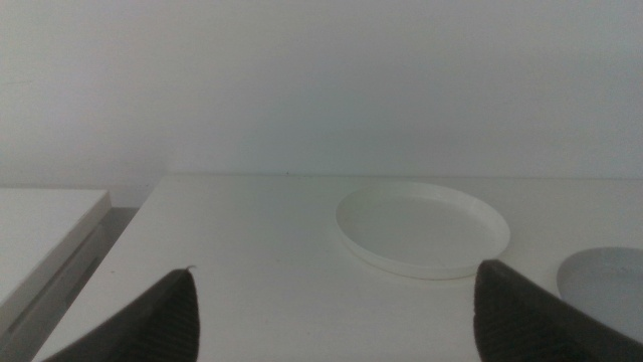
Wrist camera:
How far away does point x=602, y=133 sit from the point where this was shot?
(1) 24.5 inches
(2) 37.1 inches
(1) 24.5 inches
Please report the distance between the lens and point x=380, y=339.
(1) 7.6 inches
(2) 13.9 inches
(2) 13.9 inches
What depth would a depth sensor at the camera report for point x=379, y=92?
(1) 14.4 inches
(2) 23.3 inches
(2) 23.3 inches
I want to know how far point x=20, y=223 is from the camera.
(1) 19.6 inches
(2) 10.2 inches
(1) 19.6 inches
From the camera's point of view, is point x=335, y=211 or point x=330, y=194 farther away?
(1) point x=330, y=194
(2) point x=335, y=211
(1) point x=330, y=194
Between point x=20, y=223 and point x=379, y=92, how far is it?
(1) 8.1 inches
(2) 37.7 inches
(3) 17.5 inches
(3) 17.5 inches
